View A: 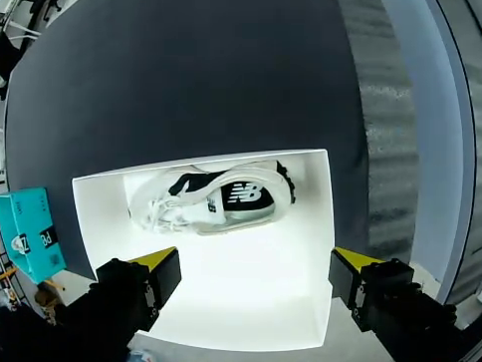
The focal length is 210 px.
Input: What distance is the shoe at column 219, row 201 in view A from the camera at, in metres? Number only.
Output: 0.294
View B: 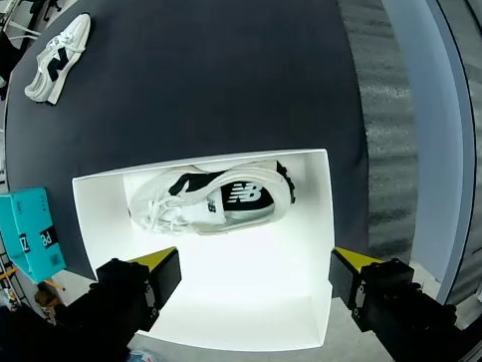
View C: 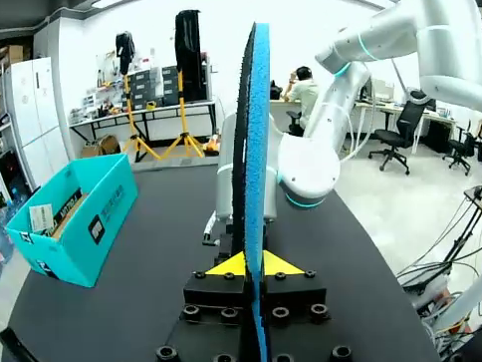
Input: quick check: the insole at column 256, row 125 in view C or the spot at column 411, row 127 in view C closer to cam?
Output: insole at column 256, row 125 in view C
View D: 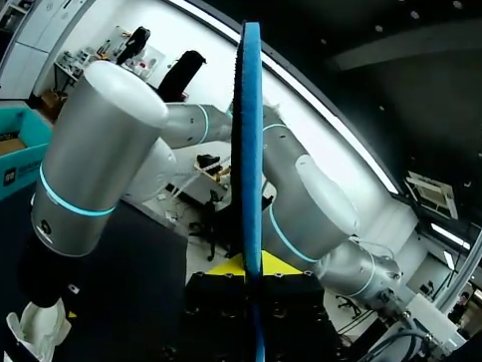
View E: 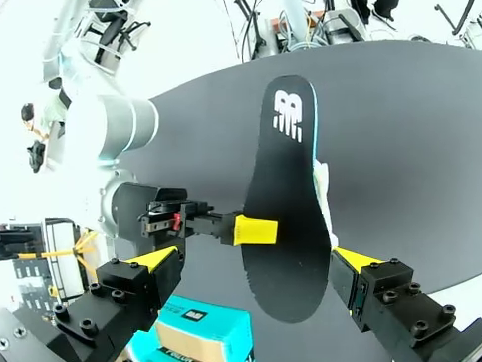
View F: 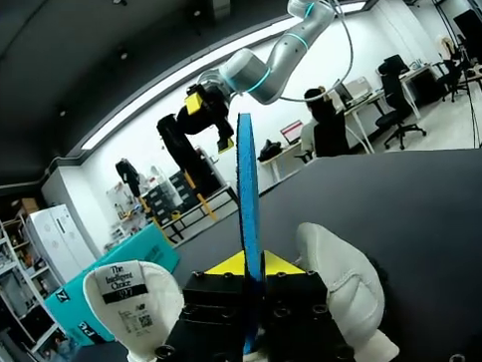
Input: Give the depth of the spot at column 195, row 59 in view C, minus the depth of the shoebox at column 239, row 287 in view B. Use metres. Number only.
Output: 1.515
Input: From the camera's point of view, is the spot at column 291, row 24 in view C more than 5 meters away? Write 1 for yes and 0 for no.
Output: 0
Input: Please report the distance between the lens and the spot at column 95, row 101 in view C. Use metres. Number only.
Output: 2.562
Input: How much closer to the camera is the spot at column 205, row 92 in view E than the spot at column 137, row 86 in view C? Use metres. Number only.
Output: 1.705
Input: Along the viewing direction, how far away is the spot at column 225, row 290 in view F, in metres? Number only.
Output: 0.075
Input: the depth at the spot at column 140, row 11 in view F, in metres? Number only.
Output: 1.882
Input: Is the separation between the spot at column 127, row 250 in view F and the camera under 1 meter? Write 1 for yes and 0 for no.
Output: 1
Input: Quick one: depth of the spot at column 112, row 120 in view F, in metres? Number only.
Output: 2.723
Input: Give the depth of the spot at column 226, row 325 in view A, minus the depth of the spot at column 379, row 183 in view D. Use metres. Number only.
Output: -3.611
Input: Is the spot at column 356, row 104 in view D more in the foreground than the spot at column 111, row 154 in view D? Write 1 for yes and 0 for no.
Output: 0
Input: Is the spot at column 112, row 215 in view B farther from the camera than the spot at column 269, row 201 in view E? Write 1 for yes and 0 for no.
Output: 1
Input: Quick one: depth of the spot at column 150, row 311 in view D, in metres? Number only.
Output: 0.482
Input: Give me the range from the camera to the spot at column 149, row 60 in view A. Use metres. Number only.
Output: 0.359
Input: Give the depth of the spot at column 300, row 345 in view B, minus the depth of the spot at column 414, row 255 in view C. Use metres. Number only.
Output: -0.879
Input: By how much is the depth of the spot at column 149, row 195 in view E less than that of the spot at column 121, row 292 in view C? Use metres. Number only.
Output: 0.158
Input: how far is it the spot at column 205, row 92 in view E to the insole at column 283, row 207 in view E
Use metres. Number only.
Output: 0.514
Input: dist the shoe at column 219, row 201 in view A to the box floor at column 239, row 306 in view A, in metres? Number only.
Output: 0.250
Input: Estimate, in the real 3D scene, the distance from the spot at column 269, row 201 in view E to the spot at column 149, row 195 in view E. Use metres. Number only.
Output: 0.123
